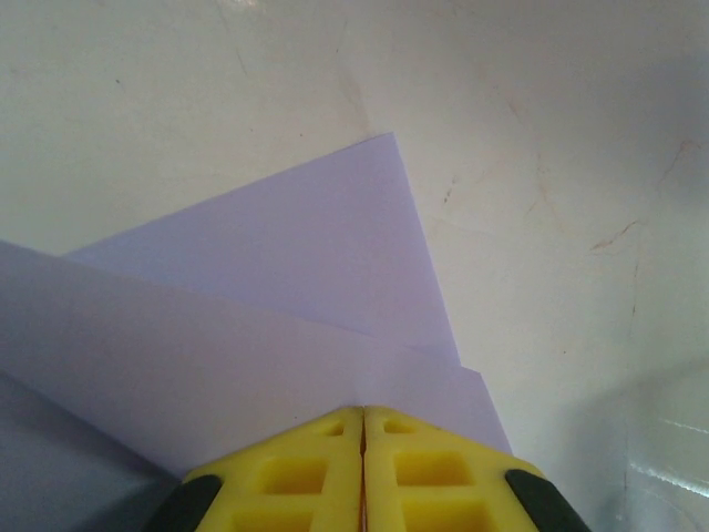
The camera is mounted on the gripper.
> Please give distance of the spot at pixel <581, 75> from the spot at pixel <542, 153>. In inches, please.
1.3
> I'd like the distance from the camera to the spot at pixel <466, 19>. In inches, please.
4.1
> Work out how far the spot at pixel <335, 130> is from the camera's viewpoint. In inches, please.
3.4
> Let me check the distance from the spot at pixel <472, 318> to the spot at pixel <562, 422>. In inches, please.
2.6
